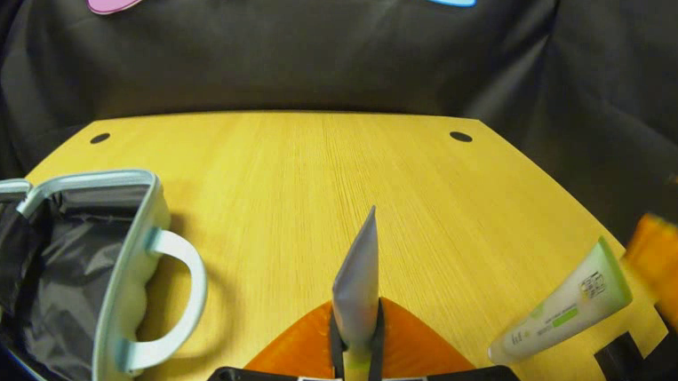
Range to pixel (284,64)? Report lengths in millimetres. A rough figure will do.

About 572mm

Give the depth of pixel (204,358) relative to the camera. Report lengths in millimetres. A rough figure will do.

About 174mm

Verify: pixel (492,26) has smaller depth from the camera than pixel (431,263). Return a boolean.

False

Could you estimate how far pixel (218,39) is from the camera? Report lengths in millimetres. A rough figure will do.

About 496mm

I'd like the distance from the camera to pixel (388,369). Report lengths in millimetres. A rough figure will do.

About 79mm

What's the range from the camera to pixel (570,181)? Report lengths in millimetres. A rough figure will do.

About 597mm

